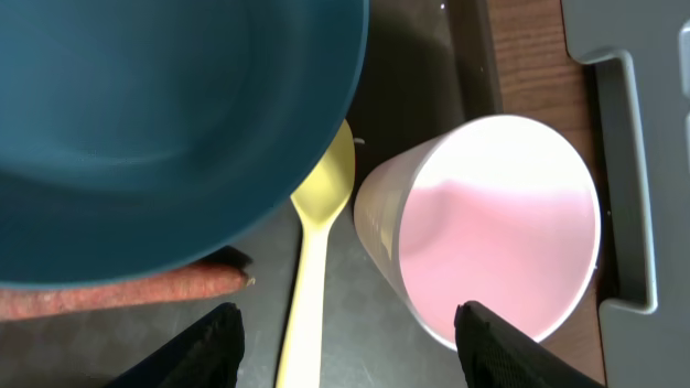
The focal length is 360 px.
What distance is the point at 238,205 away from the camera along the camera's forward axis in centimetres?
13.4

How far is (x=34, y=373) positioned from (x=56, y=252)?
0.07 metres

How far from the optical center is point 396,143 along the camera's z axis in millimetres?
191

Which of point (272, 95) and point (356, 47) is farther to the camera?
point (272, 95)

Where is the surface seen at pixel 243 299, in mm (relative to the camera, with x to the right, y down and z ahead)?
(-50, 52, 176)

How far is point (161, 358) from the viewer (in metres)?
0.07

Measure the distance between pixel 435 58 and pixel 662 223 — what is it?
0.15m

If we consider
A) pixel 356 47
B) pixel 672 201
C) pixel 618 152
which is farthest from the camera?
pixel 618 152

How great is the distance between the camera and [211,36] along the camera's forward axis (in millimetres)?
165

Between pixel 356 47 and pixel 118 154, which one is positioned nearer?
pixel 356 47

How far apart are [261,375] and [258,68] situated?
5.95 inches

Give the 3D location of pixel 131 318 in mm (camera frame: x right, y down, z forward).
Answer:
(-99, 57, 164)

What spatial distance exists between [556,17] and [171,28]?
0.21 m

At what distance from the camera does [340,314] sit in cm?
18.9

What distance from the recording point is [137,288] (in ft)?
0.49

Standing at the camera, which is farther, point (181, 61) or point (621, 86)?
point (621, 86)

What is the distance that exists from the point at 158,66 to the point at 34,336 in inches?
5.14

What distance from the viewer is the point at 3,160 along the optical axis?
14.8 cm

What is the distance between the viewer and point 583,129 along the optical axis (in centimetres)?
22.2

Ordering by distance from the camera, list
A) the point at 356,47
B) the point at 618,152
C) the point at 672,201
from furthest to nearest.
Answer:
the point at 618,152 > the point at 672,201 > the point at 356,47

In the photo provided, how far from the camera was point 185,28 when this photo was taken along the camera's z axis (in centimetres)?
16.3

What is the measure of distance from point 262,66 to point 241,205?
0.235 ft

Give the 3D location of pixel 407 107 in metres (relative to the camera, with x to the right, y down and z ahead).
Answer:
(0.033, -0.046, 0.192)
